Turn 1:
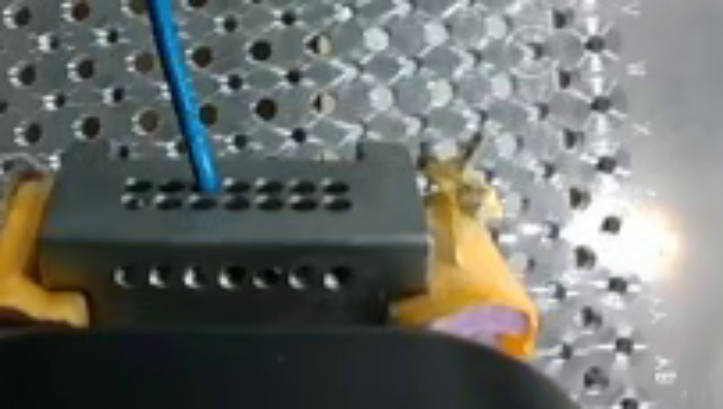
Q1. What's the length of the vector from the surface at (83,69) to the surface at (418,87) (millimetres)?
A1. 114mm

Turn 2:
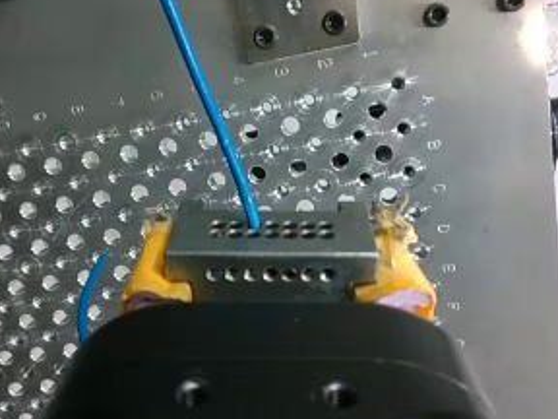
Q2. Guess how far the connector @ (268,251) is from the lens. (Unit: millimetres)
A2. 117mm

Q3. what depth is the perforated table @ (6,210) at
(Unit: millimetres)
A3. 299mm

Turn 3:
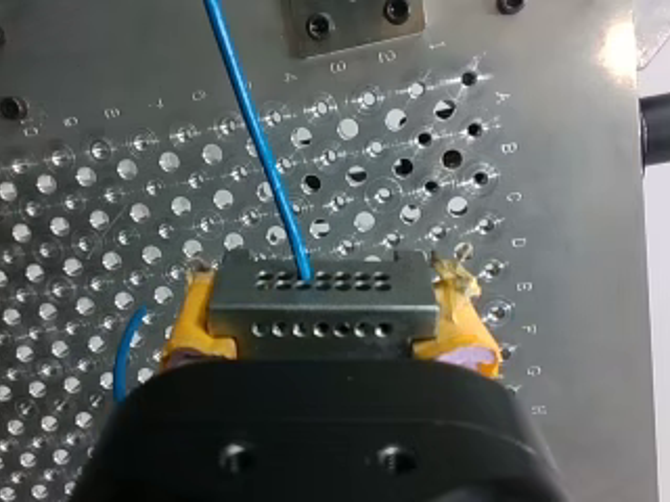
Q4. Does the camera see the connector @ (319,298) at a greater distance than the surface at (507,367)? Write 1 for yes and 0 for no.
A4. 0

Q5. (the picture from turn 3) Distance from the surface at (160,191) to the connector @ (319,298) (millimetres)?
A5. 184mm

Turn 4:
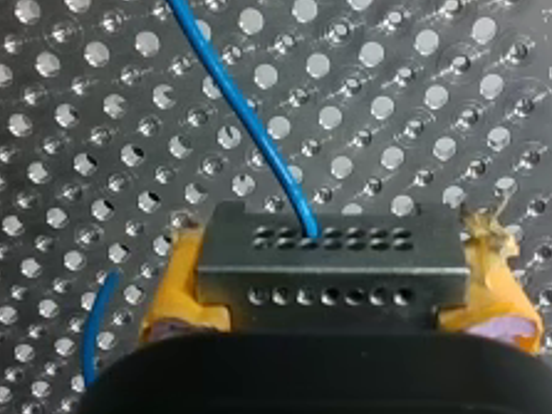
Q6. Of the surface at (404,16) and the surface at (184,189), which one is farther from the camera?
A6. The surface at (184,189)

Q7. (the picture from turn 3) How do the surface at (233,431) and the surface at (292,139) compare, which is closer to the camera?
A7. The surface at (233,431)

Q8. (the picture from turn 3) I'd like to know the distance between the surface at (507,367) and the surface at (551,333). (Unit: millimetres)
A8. 25mm

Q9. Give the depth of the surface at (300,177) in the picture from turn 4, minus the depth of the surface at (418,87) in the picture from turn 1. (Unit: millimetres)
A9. -70mm

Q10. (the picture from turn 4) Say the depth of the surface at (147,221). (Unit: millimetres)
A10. 310mm

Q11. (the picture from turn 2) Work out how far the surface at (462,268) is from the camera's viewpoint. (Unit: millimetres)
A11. 281mm

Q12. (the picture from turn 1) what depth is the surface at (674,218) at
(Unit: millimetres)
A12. 370mm

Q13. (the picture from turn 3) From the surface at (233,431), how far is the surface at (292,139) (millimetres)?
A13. 202mm

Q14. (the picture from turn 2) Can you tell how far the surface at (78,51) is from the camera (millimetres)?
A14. 272mm

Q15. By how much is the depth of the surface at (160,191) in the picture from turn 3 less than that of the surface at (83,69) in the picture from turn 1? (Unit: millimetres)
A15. 72mm

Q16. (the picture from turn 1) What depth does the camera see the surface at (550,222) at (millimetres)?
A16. 367mm

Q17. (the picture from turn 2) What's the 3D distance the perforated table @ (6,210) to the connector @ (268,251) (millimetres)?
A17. 229mm

